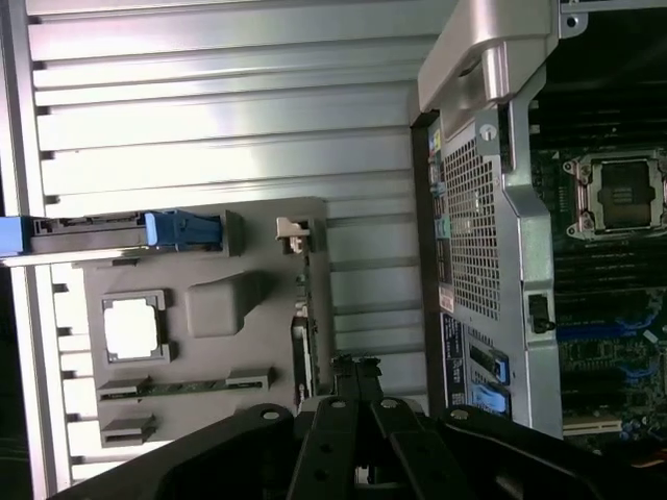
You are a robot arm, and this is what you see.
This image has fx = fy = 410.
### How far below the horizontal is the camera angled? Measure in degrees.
89

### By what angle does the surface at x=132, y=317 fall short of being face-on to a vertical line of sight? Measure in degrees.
4

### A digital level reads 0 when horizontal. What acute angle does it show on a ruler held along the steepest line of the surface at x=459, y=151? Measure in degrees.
88

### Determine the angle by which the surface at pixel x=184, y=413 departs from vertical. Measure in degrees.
87

